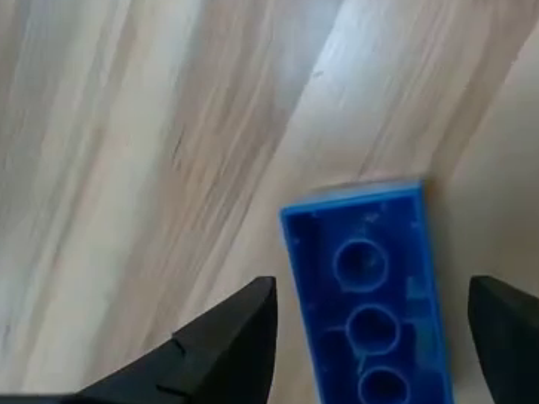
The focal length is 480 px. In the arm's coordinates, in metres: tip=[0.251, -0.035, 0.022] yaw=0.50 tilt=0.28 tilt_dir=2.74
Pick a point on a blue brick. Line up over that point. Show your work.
Blue brick: at (371, 323)
Where the gripper would land: (376, 287)
Gap right in the picture ≈ -0.001 m
Gap up in the picture ≈ -0.010 m
Picture right, in the arm's axes = (cos(yaw), sin(yaw)) = (cos(0.50), sin(0.50)) = (0.878, 0.479)
Picture up, in the arm's axes = (-sin(yaw), cos(yaw)) = (-0.479, 0.878)
Move = gap right × picture right + gap up × picture up = -0.001 × (0.878, 0.479) + (-0.010) × (-0.479, 0.878) = (0.004, -0.009) m
Goal = tip + move = (0.251, -0.035) + (0.004, -0.009) = (0.255, -0.044) m
Distance to move = √(0.004² + (-0.009)²) = 0.010 m
Lined up before moving (within 0.02 m)? 0.010 < 0.02, so yes
